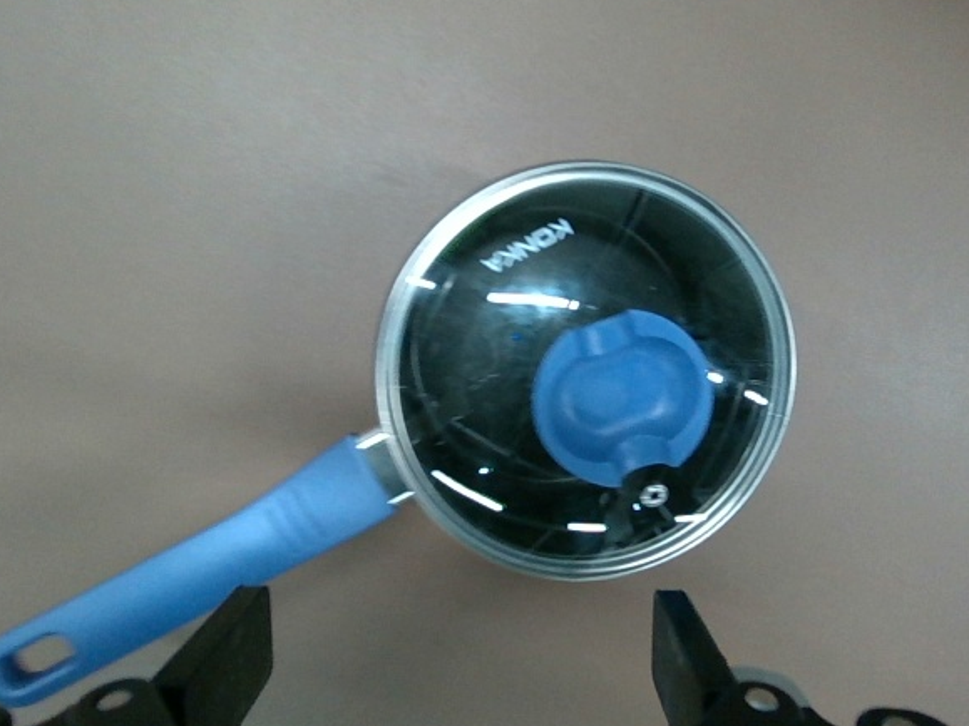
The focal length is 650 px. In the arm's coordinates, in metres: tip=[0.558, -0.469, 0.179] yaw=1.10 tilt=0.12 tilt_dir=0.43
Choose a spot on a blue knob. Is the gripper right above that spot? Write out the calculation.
Blue knob: at (621, 403)
Going straight down, the gripper lands at: (456, 474)
Offset right in the image ≈ 0.054 m
Offset up in the image ≈ 0.037 m
Image right, in the arm's axes = (cos(yaw), sin(yaw)) = (cos(1.10), sin(1.10)) = (0.454, 0.891)
Image up, in the arm's axes = (-sin(yaw), cos(yaw)) = (-0.891, 0.454)
Move = offset right × image right + offset up × image up = 0.054 × (0.454, 0.891) + 0.037 × (-0.891, 0.454) = (-0.008, 0.065) m
Goal = tip + move = (0.558, -0.469) + (-0.008, 0.065) = (0.550, -0.404) m
Length of the move = √((-0.008)² + 0.065²) = 0.065 m
Lined up (within 0.02 m)? 0.065 ≥ 0.02, so no
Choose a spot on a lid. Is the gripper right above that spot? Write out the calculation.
Lid: at (588, 342)
Going straight down, the gripper lands at: (456, 474)
Offset right in the image ≈ 0.043 m
Offset up in the image ≈ 0.058 m
Image right, in the arm's axes = (cos(yaw), sin(yaw)) = (cos(1.10), sin(1.10)) = (0.454, 0.891)
Image up, in the arm's axes = (-sin(yaw), cos(yaw)) = (-0.891, 0.454)
Move = offset right × image right + offset up × image up = 0.043 × (0.454, 0.891) + 0.058 × (-0.891, 0.454) = (-0.032, 0.065) m
Goal = tip + move = (0.558, -0.469) + (-0.032, 0.065) = (0.526, -0.404) m
Length of the move = √((-0.032)² + 0.065²) = 0.072 m
Lined up (within 0.02 m)? 0.072 ≥ 0.02, so no
